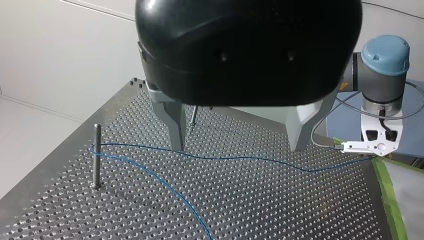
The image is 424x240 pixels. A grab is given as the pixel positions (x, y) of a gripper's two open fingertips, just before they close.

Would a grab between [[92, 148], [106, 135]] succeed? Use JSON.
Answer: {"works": true}

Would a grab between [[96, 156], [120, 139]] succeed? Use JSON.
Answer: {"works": false, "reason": "misses"}

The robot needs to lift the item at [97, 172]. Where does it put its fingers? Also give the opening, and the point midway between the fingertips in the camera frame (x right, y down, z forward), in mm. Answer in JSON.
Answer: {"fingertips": [[88, 142], [106, 142]], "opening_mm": 31, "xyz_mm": [-217, 23, 560]}

